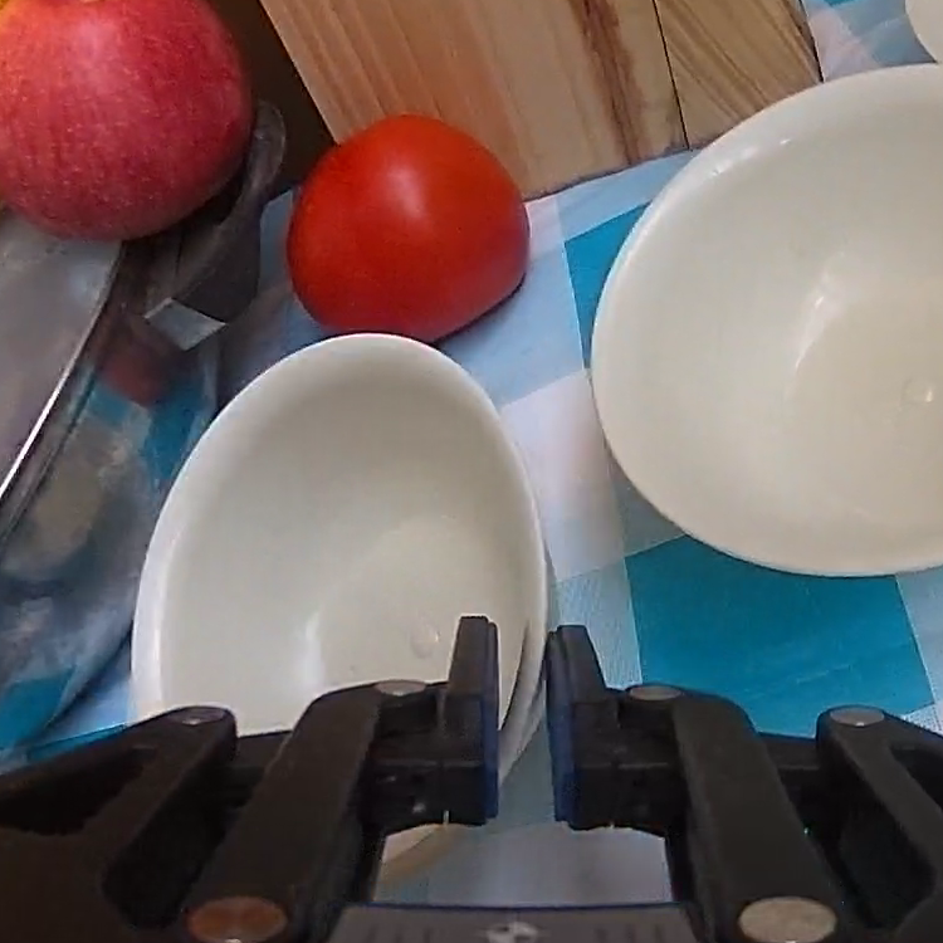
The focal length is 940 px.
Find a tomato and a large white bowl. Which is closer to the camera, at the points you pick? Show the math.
Tomato: at (408, 237), depth ≈ 24.5 cm
Large white bowl: at (895, 317), depth ≈ 20.1 cm
Depths: 20.1 < 24.5
Answer: large white bowl
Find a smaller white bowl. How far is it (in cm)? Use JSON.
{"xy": [351, 509], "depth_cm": 19.9}
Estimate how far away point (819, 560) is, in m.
0.138
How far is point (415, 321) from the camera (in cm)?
25.9
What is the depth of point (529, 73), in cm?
26.0
